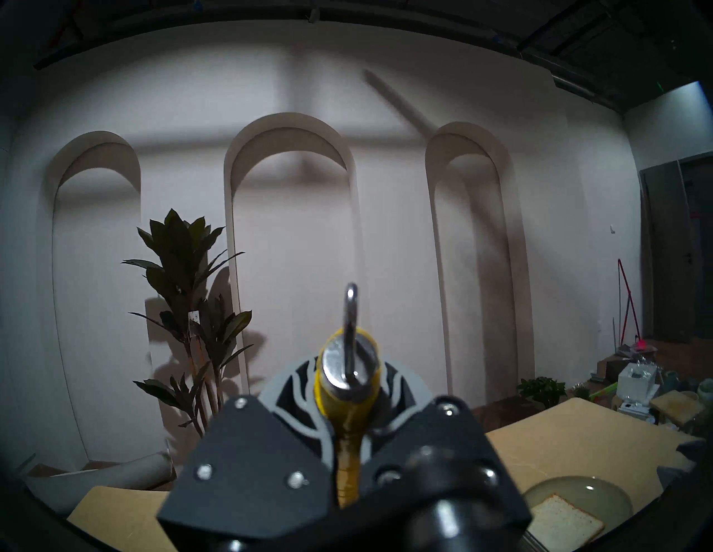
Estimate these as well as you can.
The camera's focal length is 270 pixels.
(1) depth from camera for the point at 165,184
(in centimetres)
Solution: 143.8 cm
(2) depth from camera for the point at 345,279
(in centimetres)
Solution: 184.1 cm
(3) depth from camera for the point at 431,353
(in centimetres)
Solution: 176.0 cm
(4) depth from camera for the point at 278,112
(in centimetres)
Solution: 160.4 cm
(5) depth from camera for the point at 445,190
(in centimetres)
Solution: 205.5 cm
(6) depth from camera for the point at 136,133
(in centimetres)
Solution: 140.3 cm
